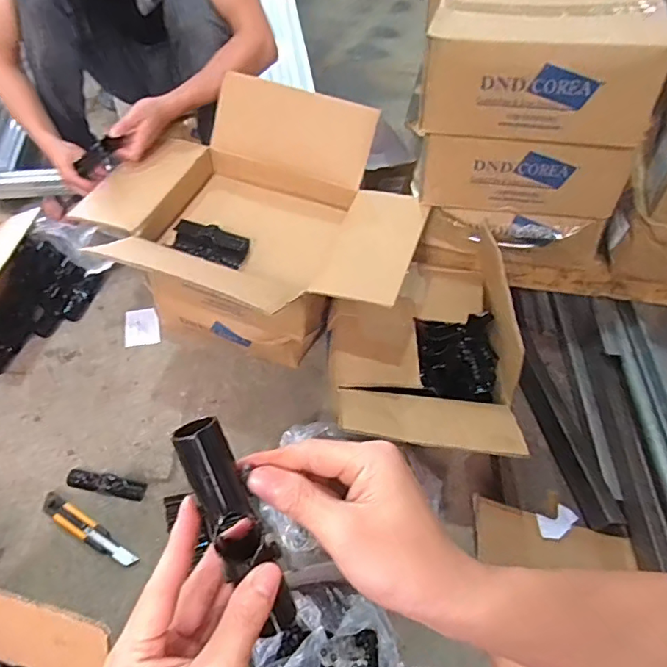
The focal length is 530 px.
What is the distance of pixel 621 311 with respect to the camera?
105.3 centimetres

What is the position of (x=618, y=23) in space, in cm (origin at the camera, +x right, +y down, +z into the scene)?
(36.6, -39.9, 70.7)

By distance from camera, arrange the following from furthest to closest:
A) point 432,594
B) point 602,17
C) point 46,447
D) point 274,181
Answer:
point 274,181
point 46,447
point 602,17
point 432,594

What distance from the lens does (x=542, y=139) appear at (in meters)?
0.792

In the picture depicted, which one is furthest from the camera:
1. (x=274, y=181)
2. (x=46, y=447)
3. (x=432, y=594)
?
(x=274, y=181)

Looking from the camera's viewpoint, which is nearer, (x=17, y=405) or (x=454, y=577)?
(x=454, y=577)

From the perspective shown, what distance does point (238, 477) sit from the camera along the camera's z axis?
30.0 centimetres

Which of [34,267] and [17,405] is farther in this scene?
[34,267]

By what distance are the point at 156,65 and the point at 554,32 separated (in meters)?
0.890

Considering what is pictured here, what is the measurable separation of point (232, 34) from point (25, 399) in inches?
30.87

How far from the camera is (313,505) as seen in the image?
0.951 feet

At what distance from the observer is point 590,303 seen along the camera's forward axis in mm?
1074

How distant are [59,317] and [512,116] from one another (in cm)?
91.6

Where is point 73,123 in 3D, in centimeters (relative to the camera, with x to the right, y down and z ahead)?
(-57.0, -45.8, 115.6)

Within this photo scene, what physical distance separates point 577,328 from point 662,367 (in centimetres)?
16.1

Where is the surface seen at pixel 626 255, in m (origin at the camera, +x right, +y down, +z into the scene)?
(0.531, -0.140, 0.978)

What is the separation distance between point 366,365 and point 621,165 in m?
0.481

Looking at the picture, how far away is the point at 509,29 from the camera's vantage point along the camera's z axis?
0.751m

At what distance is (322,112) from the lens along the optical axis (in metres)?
0.948

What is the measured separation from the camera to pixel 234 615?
10.79 inches

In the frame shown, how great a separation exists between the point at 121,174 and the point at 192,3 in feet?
1.090

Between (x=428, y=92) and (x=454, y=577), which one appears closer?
(x=454, y=577)

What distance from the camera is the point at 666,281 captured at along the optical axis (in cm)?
98.9
